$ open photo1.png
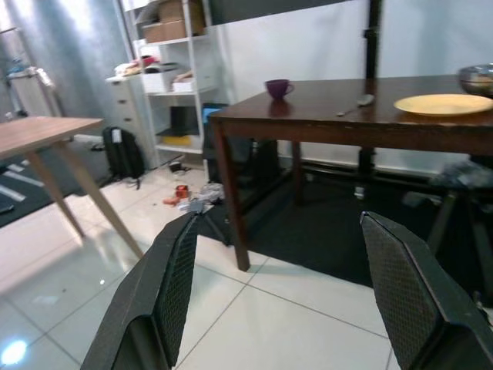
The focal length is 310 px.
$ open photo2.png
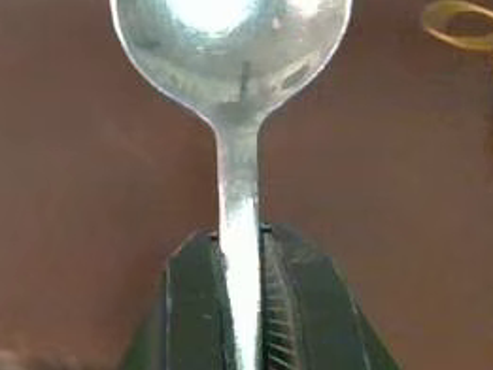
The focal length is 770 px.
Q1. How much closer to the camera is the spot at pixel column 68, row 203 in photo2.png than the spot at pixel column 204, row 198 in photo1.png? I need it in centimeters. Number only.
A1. 151.4

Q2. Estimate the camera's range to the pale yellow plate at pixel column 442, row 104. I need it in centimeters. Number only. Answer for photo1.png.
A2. 78.0

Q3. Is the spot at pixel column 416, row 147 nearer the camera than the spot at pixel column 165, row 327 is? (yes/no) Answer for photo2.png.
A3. no

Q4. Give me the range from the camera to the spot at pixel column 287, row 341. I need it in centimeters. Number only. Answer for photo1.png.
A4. 93.7

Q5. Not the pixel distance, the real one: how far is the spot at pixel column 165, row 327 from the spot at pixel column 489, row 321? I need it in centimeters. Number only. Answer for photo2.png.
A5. 17.5

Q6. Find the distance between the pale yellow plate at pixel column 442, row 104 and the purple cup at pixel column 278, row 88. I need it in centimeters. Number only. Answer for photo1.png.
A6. 50.7

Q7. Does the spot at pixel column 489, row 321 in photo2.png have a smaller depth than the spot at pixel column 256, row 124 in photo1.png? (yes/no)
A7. yes

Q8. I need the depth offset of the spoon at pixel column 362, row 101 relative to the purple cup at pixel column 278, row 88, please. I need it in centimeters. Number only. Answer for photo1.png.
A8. -17.6

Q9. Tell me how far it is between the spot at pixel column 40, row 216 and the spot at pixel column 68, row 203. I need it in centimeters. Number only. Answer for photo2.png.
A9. 1.2

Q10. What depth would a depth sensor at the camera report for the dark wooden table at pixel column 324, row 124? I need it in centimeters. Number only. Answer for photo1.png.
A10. 81.0

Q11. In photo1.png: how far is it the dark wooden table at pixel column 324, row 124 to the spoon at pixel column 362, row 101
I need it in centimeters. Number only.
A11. 19.1

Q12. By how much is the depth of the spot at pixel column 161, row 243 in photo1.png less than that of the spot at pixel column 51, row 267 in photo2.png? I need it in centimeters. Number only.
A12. 17.1

